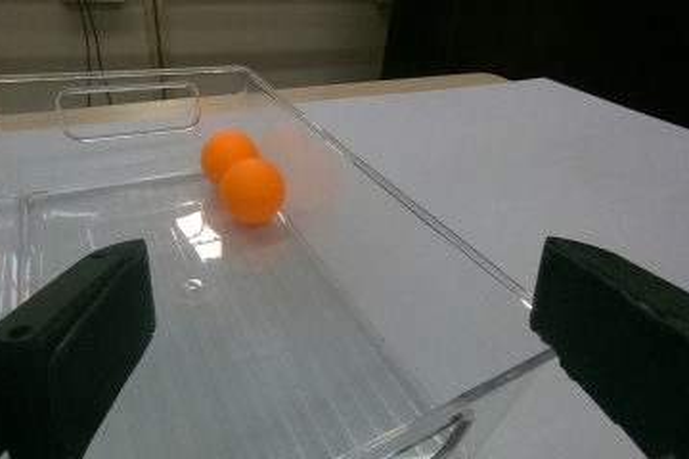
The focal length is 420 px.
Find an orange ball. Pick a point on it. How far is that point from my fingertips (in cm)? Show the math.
Where the fingertips would meet: pixel (335, 257), depth ≈ 11.4 cm
Orange ball: pixel (251, 188), depth ≈ 24.2 cm
Ahead = object depth - fingertip depth = 24.2 - 11.4 = 12.8 cm
Right of the fingertips ≈ -3.8 cm
Down from the fingertips ≈ -3.2 cm
Total distance = √(ahead² + right² + down²) = √(12.8² + (-3.8)² + (-3.2)²) = 13.7 cm
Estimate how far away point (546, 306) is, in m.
0.082
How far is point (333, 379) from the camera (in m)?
0.185
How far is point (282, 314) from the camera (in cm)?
21.3
